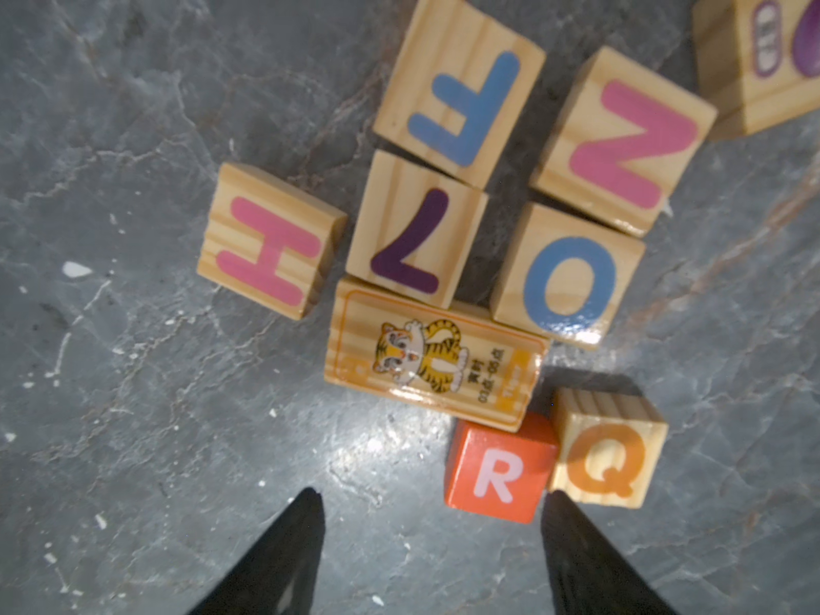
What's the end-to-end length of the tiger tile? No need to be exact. 6 cm
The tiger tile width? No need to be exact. 3 cm
